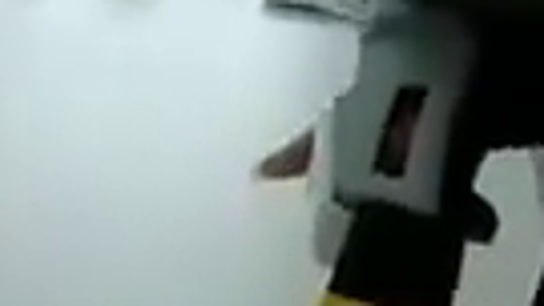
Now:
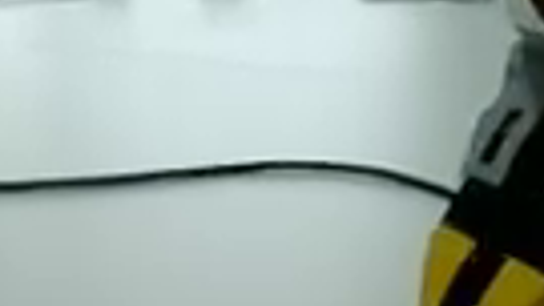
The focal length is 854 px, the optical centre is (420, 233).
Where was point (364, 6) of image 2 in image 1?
[265, 19]
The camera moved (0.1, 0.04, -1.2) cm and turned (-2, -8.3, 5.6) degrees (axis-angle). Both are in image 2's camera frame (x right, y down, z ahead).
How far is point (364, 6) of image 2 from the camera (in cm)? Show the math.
Same point in image 1: (265, 19)
Lens distortion: too large to triangulate
Depth ≈ 119.2 cm
